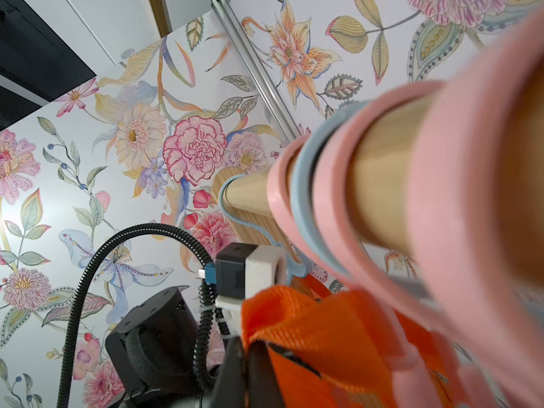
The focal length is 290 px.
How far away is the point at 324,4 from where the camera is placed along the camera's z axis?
0.40 m

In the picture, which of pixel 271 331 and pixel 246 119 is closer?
pixel 271 331

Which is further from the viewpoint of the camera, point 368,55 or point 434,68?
point 368,55

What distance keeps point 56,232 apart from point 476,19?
79.5cm

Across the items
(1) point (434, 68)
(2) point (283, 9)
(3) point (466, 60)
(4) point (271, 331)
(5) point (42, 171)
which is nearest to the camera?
(4) point (271, 331)

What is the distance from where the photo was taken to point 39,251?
2.017 ft

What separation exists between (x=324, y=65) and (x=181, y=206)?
1.405 feet

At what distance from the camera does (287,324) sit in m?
0.08

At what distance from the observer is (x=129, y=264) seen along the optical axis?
66.0cm

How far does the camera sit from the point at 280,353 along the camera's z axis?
9.4 centimetres

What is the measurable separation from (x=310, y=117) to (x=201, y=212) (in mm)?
326

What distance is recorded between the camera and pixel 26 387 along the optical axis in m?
0.62

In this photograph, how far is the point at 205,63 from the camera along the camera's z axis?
676 mm

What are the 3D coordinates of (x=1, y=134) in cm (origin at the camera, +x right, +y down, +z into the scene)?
(-61.2, -14.6, 58.4)

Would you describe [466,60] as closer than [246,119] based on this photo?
Yes

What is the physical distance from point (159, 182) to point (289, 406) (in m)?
0.65

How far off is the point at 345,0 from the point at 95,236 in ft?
2.16

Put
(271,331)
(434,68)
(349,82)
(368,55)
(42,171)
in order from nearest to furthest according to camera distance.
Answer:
(271,331) < (434,68) < (368,55) < (349,82) < (42,171)

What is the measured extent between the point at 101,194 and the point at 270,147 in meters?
0.42

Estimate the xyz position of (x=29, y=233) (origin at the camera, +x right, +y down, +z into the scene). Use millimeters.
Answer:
(-557, 64, 608)

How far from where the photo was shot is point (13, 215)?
59.9cm

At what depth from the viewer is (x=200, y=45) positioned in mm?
672

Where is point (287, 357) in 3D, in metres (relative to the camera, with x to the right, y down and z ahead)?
(0.004, 0.045, 0.094)
